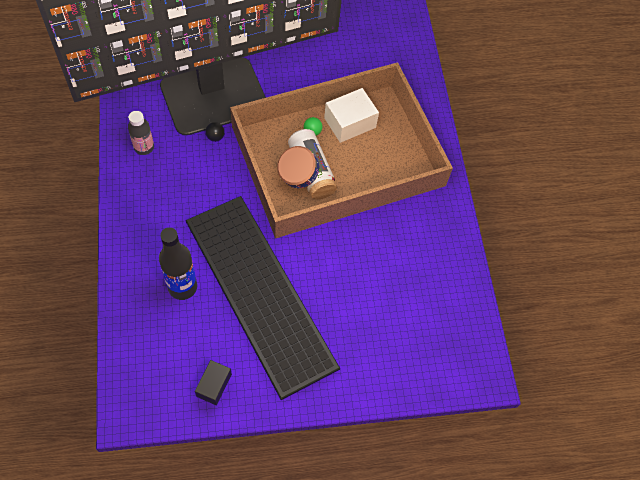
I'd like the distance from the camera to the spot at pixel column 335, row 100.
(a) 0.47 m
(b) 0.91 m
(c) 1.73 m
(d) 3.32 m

(c) 1.73 m

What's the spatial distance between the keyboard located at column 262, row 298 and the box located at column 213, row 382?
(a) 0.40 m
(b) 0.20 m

(b) 0.20 m

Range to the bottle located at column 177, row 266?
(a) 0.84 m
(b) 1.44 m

(b) 1.44 m

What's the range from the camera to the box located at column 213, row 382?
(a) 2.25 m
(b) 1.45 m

(b) 1.45 m

